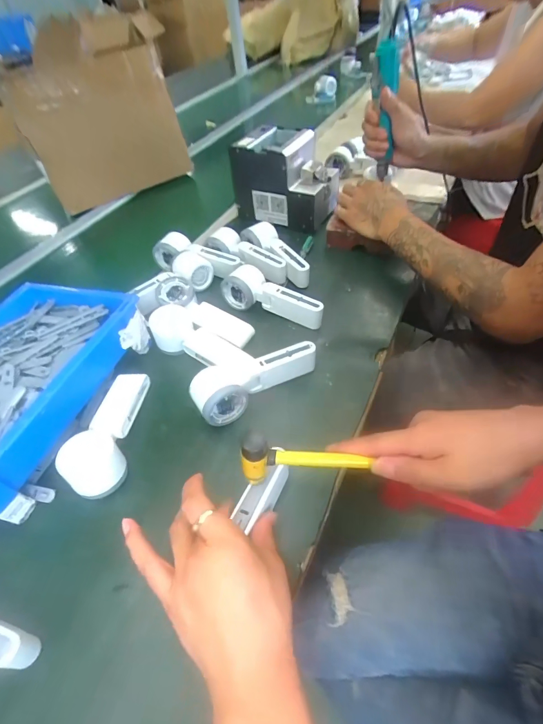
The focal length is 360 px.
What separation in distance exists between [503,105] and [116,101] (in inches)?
40.80

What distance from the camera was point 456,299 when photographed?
1.667 ft

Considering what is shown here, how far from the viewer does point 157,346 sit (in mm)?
538

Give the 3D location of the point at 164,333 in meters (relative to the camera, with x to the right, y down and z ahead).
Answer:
(-0.158, -0.042, 0.540)

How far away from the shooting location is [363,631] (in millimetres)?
393

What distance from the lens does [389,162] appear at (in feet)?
2.300

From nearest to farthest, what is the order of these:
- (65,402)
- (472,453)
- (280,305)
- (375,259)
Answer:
(472,453) → (65,402) → (280,305) → (375,259)

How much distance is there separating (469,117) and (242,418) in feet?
3.633

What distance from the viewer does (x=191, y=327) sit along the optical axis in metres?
0.543

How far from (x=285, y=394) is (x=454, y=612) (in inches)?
11.92

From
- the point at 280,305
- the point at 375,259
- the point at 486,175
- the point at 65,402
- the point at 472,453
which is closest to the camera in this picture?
the point at 472,453

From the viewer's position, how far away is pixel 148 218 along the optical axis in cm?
102.1

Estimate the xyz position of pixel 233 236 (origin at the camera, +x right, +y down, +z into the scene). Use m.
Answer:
(-0.069, -0.229, 0.667)

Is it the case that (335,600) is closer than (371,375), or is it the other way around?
(335,600)

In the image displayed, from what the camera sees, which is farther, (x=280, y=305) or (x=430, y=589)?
(x=280, y=305)

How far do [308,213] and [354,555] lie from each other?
1.974 ft

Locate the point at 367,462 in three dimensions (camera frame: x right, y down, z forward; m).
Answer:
(0.089, 0.093, 0.331)

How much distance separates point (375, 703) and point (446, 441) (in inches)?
13.18

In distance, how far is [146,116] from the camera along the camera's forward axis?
92.6cm

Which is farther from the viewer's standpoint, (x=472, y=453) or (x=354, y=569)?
(x=354, y=569)

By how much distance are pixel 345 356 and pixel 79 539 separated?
380 mm

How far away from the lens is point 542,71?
3.229ft

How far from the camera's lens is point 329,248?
684 millimetres
